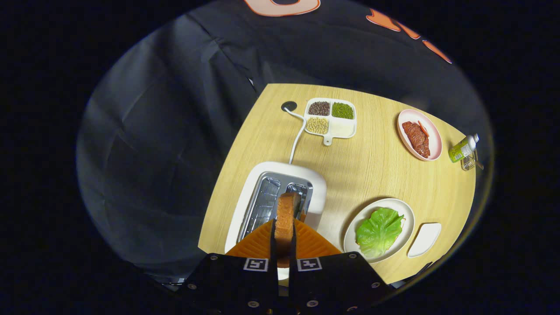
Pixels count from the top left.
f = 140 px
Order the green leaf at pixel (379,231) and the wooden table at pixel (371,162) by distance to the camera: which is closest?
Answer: The green leaf is closest.
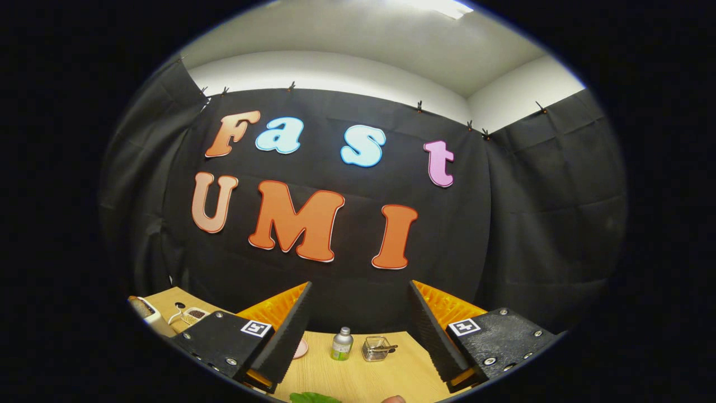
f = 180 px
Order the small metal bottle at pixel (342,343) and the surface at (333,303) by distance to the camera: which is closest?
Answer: The small metal bottle at pixel (342,343) is closest.
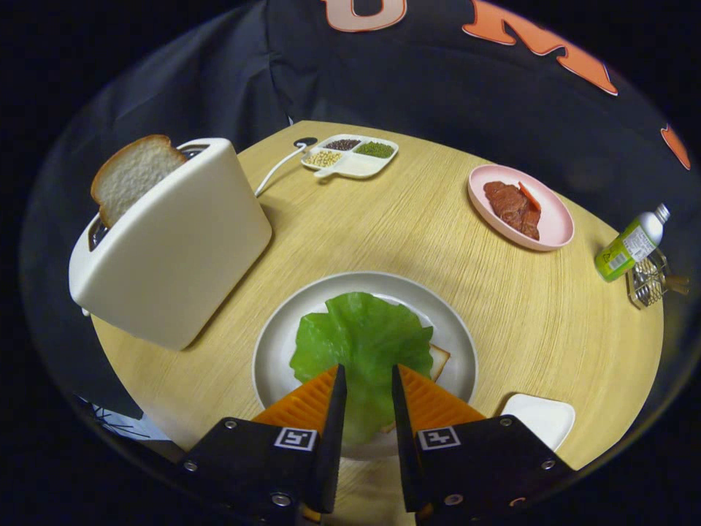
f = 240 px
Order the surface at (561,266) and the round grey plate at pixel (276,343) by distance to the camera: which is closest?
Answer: The round grey plate at pixel (276,343) is closest.
